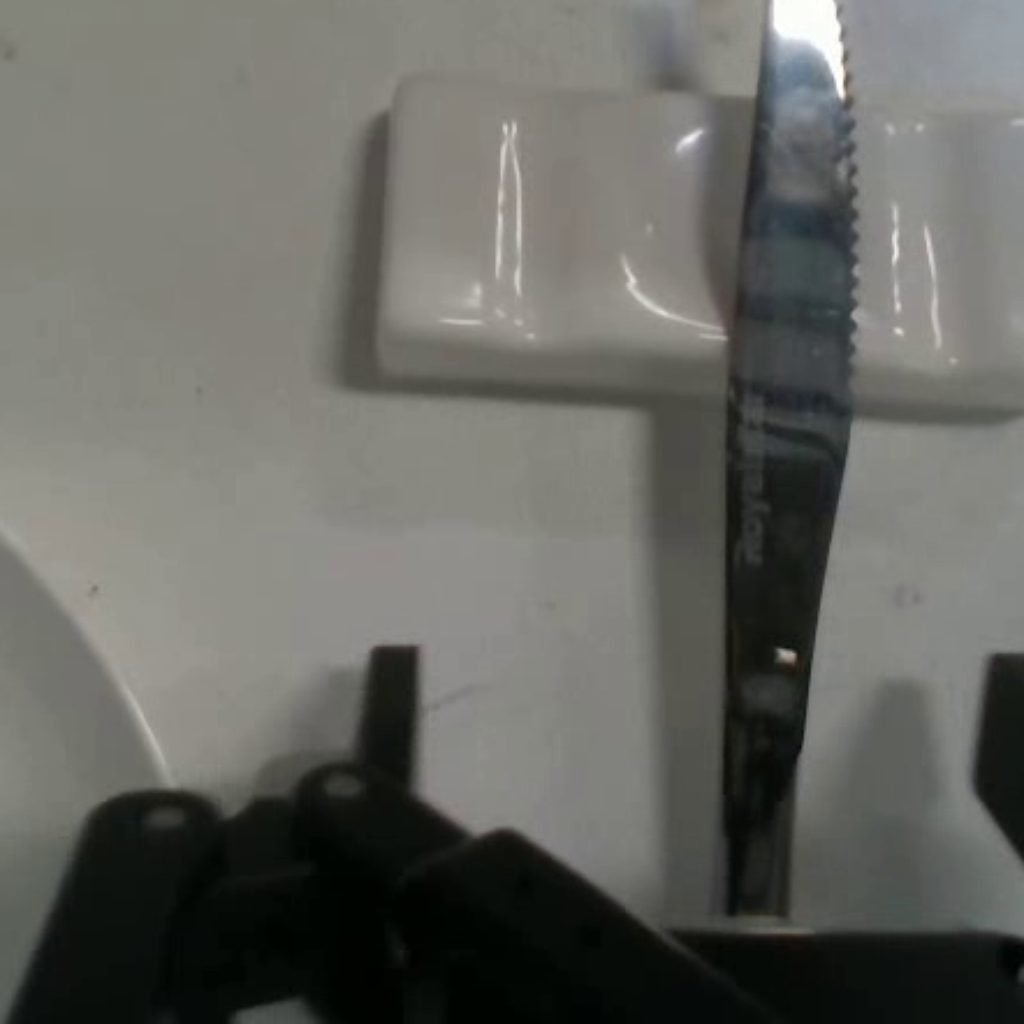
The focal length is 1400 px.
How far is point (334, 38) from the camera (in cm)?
22.4
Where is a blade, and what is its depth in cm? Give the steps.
Pixel: (798, 258)
Edges: (731, 411), (852, 415)
Span in pixels = √((852 - 731)² + (415 - 411)²) = 121 px
Real span ≈ 1.8 cm
Distance from the camera = focal length · real span / span in pixels = 1400 · 1.8 / 121 = 20.8 cm
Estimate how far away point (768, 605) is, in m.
0.211
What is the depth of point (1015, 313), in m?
0.206
